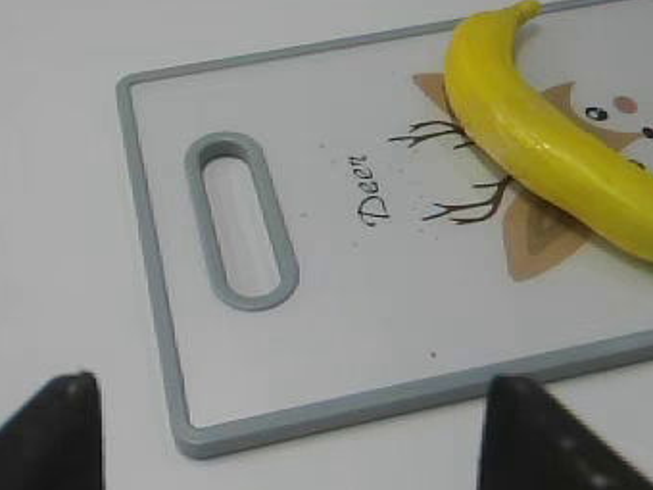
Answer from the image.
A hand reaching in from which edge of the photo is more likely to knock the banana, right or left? Right.
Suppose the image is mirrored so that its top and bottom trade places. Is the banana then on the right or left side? Right.
